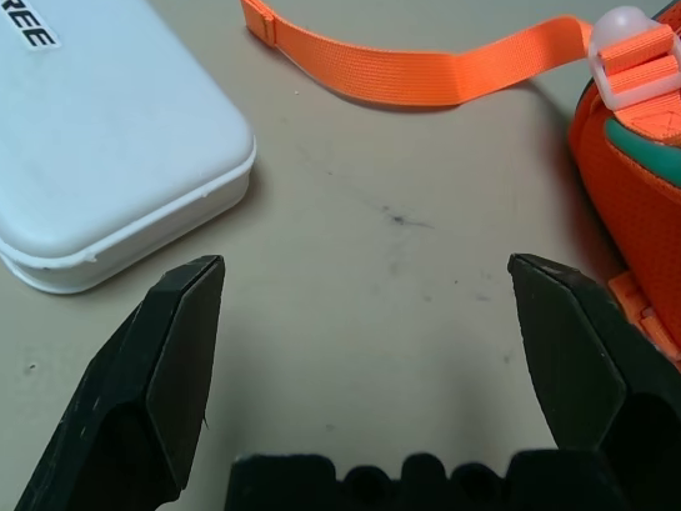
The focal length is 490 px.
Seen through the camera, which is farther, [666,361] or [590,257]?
[590,257]

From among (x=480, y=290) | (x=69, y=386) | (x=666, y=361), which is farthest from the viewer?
(x=480, y=290)

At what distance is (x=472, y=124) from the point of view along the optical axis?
25.7cm

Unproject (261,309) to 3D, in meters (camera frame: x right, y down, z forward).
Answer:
(-0.028, 0.019, 0.174)

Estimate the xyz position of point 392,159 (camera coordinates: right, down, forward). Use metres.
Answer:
(0.024, -0.045, 0.228)

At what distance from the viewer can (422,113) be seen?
248 millimetres

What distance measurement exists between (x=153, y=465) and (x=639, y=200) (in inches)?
8.51

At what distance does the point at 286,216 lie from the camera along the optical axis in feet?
0.638

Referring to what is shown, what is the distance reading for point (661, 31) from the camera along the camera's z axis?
20.2 centimetres

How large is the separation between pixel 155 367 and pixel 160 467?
0.058 ft

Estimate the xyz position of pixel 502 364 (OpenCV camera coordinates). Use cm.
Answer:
(6.6, 4.4, 20.3)

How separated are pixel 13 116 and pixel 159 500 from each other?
0.393ft

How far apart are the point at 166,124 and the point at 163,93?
13mm

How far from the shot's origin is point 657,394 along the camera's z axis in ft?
0.252

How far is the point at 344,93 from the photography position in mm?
235

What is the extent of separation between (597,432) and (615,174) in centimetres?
17.5

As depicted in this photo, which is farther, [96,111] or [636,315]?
[636,315]

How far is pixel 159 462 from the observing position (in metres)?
0.082

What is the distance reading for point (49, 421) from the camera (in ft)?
0.438

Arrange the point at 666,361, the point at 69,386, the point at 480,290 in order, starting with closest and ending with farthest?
the point at 666,361 → the point at 69,386 → the point at 480,290

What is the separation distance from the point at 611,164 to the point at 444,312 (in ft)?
0.349

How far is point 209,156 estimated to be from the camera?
0.527 ft
